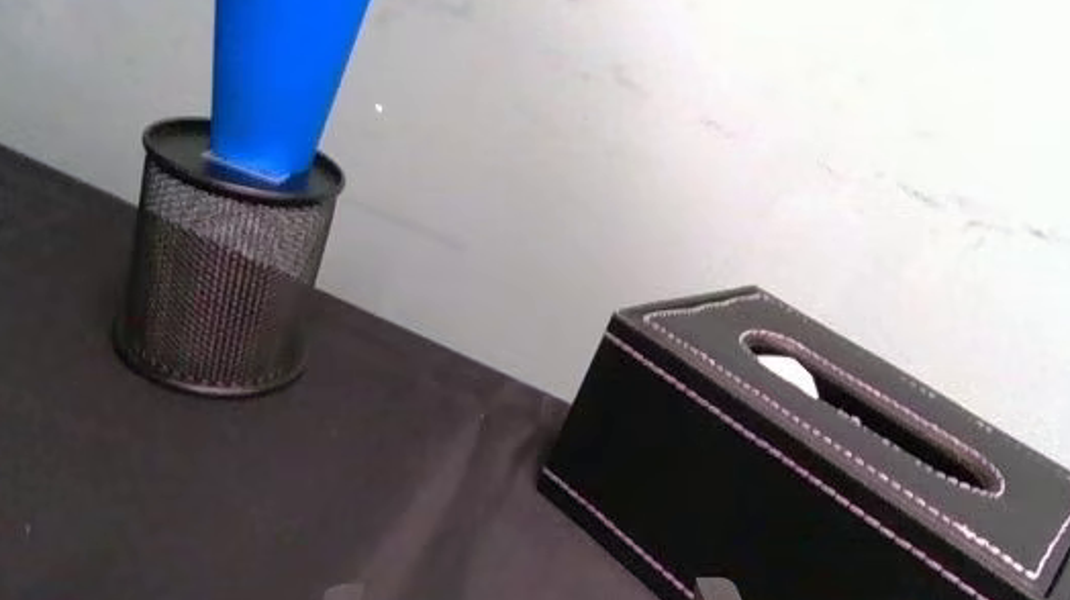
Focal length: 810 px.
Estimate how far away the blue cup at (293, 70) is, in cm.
30.9
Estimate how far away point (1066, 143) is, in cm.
53.2
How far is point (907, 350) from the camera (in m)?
0.616
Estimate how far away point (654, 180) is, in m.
0.635
